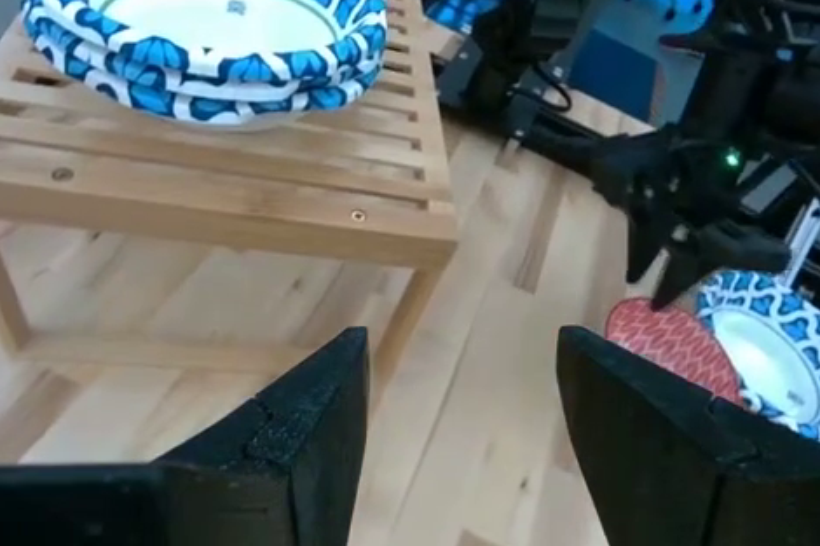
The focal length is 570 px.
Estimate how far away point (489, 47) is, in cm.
64.0
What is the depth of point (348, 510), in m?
0.09
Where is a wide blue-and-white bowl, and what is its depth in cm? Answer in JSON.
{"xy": [224, 7], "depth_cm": 35.4}
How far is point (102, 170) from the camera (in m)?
0.27
